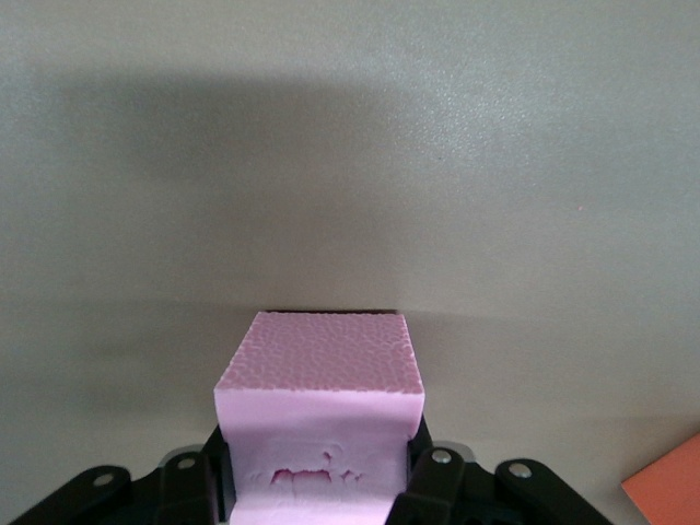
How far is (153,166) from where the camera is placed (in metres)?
0.156

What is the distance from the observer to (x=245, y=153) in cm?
15.6

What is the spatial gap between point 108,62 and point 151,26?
0.020 metres

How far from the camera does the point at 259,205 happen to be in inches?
6.39

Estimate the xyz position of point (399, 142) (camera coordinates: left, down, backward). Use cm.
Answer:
(-1.7, -4.5, -15.7)

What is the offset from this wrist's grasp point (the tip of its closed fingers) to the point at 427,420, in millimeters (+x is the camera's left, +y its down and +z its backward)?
(-45, 13, -33)

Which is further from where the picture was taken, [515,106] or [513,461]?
[515,106]

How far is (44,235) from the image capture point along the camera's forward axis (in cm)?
16.2

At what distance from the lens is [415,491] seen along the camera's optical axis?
0.096m

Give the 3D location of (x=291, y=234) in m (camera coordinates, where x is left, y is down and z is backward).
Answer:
(0.024, -0.012, -0.166)

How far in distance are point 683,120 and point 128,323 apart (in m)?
0.233

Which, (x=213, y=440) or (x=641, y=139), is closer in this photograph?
(x=213, y=440)

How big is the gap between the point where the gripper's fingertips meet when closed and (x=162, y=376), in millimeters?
76

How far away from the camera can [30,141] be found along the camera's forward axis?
152 mm

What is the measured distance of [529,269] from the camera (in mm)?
175

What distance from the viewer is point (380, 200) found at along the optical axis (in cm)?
16.4

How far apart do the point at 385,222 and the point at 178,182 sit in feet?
0.262

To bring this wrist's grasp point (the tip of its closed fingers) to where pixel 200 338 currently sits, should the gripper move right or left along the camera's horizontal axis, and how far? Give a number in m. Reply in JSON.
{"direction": "left", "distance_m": 0.054}

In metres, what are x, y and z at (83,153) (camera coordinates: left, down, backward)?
(0.099, -0.041, -0.154)

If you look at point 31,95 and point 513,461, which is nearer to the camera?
point 513,461

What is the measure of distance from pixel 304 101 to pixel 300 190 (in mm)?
32

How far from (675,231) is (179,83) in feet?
0.661

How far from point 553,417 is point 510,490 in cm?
11.6

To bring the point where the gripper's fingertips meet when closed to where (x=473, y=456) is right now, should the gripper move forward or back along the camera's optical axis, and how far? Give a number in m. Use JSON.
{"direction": "forward", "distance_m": 0.039}

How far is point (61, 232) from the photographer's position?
16.2 cm
